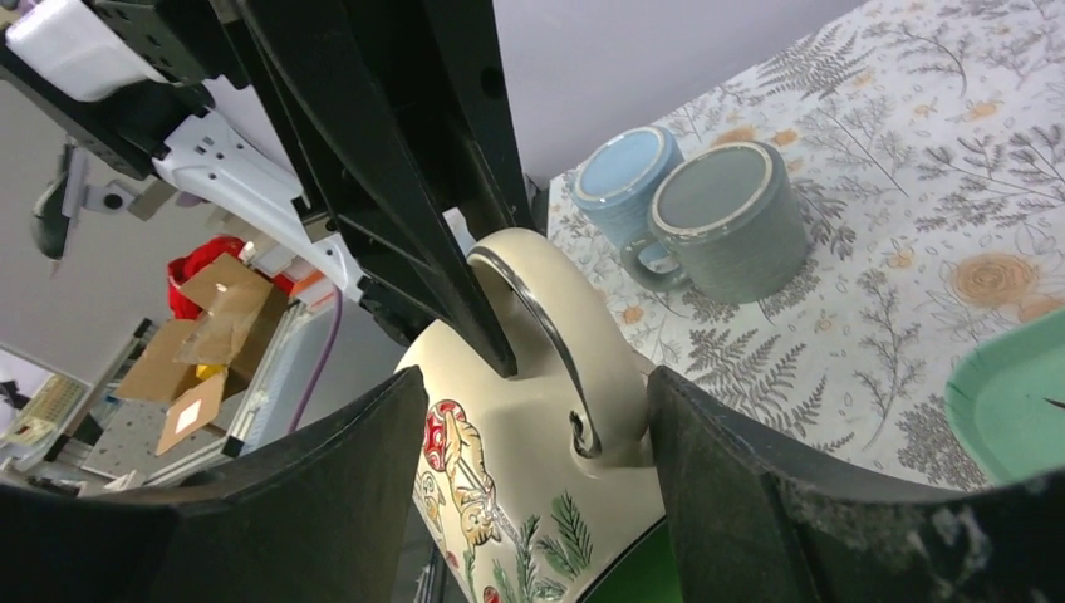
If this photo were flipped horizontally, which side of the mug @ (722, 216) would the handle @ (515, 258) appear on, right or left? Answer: right
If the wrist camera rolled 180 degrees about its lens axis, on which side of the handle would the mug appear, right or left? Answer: left
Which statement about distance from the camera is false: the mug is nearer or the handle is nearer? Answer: the mug is nearer
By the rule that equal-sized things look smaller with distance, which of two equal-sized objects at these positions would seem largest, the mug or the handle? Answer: the handle
